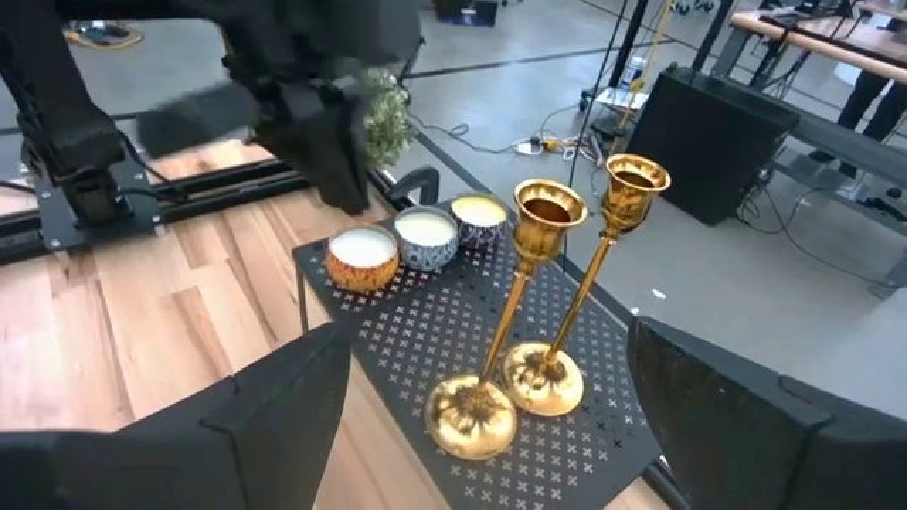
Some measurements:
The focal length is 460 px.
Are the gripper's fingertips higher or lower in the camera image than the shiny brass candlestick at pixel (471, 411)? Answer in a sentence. In the camera image, the gripper's fingertips appear higher than the shiny brass candlestick at pixel (471, 411).
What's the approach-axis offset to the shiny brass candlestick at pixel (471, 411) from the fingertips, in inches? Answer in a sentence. Along the tool axis, the shiny brass candlestick at pixel (471, 411) sits beyond the tool tip by 6.5 inches.
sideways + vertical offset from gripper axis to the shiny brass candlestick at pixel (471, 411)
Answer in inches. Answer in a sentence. Aligning the claw with the shiny brass candlestick at pixel (471, 411) in the gripper frame takes 0.2 inches right and 6.2 inches down.
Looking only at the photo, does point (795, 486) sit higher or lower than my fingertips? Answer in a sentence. In the photo, point (795, 486) appears lower than the fingertips.
